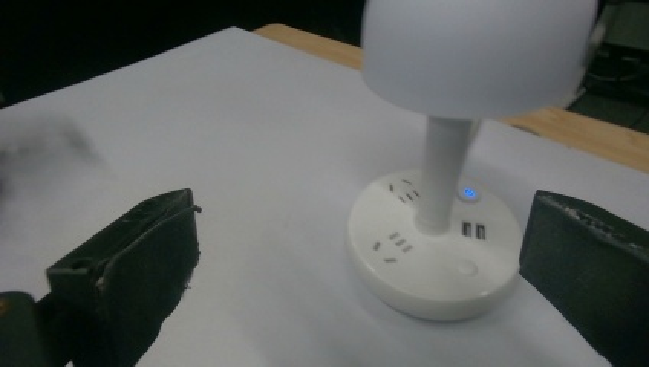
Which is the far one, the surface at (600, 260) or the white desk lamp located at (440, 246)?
The white desk lamp located at (440, 246)
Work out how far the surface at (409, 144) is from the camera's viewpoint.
34.3 cm
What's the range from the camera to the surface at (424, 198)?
20.7 cm
